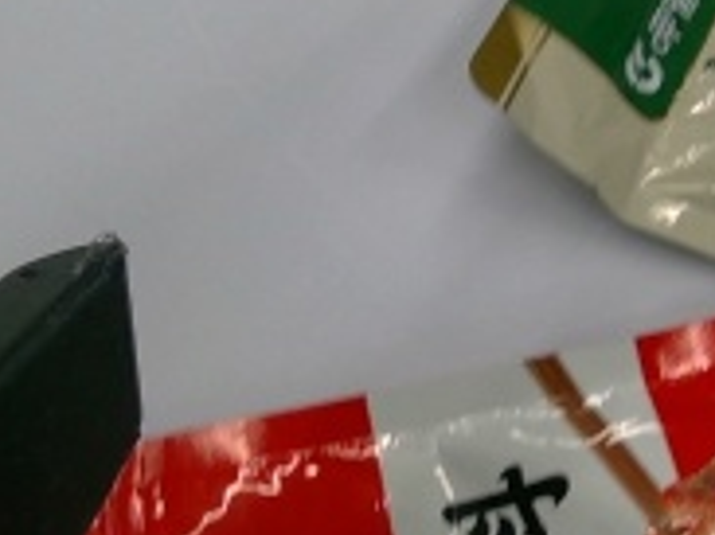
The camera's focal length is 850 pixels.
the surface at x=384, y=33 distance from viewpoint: 9.4 in
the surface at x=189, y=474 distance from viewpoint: 7.2 in
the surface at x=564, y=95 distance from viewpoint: 7.5 in
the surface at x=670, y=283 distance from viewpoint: 7.6 in
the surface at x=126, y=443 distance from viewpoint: 3.8 in
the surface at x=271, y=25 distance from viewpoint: 9.7 in
